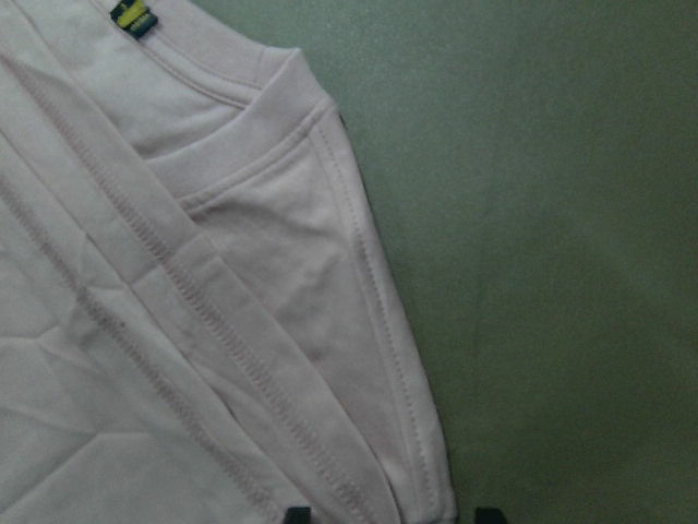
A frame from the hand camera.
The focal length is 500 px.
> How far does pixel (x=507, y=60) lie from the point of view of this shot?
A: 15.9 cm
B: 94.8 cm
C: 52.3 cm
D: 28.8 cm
A
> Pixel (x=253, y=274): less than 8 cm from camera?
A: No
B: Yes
A
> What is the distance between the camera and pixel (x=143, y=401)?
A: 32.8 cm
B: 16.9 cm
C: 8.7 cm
B
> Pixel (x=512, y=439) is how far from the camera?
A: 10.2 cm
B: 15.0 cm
B
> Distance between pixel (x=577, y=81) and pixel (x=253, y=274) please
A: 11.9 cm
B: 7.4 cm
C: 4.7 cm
A
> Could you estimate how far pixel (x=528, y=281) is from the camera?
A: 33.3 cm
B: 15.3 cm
B
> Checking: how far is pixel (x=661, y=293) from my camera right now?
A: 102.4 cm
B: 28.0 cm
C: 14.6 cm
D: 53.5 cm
C
